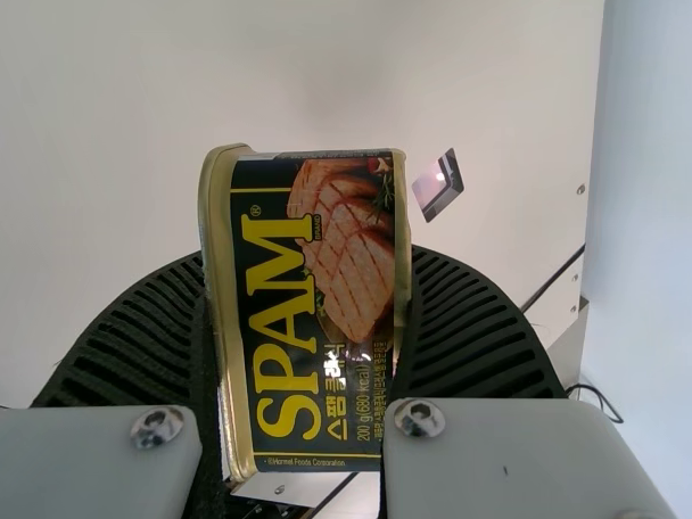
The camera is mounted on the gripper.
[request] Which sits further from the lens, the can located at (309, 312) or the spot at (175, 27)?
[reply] The spot at (175, 27)
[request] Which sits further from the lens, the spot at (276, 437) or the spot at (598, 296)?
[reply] The spot at (598, 296)
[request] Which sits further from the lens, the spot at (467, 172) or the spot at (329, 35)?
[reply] The spot at (467, 172)
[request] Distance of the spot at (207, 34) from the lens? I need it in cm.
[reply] Approx. 22.7 centimetres
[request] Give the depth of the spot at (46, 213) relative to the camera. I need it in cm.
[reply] Approx. 23.1 centimetres
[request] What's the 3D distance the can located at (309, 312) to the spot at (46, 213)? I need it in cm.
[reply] Approx. 19.7 centimetres
